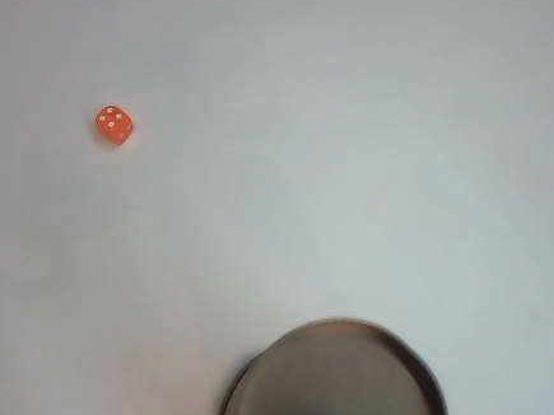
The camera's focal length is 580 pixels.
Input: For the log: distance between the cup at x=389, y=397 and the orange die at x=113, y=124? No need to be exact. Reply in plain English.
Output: The segment joining the cup and the orange die has a length of 17 cm.
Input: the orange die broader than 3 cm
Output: Nope
